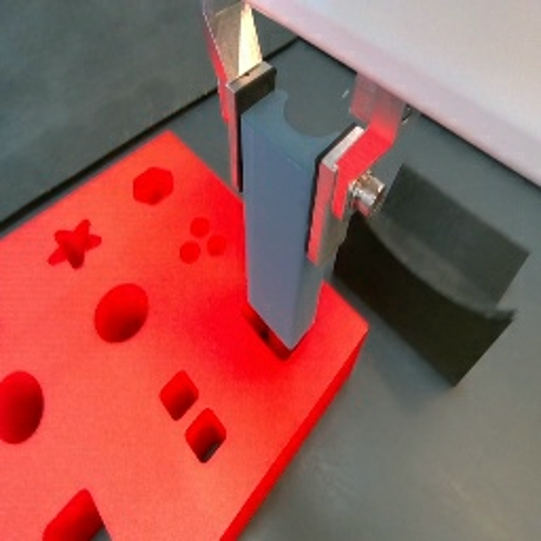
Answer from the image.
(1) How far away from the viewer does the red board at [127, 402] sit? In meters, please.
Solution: 0.190 m
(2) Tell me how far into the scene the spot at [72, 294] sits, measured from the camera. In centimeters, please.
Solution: 22.4 cm
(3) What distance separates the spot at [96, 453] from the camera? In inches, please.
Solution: 7.0 in
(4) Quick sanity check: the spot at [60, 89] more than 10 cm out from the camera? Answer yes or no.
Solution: Yes
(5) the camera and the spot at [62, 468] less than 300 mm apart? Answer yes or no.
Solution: Yes
